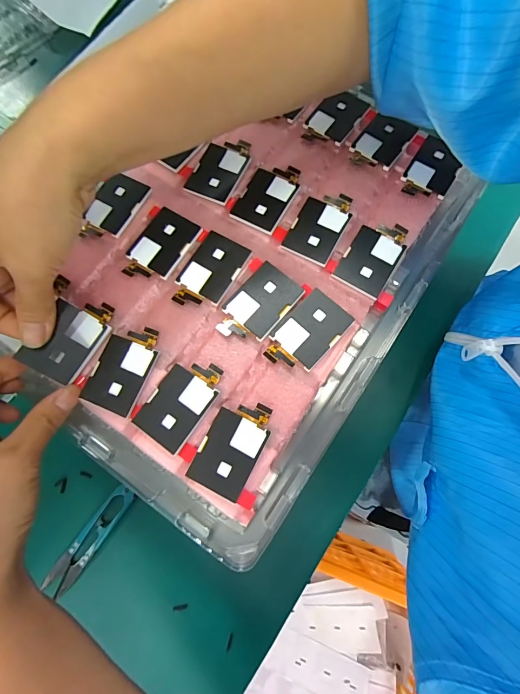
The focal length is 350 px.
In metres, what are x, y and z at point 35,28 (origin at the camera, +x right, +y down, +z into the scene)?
(-0.266, -0.377, 0.412)

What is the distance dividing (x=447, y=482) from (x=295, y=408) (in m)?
0.098

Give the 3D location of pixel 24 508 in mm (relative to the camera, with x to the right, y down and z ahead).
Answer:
(-119, 81, 176)

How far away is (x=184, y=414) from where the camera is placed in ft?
0.714

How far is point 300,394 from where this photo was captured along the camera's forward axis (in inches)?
8.75

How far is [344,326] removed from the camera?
9.03 inches

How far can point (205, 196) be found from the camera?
0.260m

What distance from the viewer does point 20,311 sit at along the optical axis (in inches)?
7.97

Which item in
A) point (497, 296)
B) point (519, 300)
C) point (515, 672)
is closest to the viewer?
point (515, 672)

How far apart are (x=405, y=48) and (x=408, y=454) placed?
337mm

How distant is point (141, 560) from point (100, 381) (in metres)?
0.160

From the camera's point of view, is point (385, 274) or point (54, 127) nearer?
point (54, 127)

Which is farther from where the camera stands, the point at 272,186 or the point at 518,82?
the point at 272,186

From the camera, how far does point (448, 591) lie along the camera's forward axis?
17.2cm

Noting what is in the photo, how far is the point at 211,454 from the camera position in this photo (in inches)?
8.27

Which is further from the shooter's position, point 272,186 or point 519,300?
point 272,186

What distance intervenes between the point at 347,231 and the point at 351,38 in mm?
108

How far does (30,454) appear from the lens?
0.190 m

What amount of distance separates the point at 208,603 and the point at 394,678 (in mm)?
635

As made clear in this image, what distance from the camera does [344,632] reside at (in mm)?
661

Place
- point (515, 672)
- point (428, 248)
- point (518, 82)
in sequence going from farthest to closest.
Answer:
point (428, 248), point (518, 82), point (515, 672)

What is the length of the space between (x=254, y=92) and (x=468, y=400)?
0.729ft

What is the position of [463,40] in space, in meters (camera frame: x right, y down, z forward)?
(0.097, -0.146, 0.166)
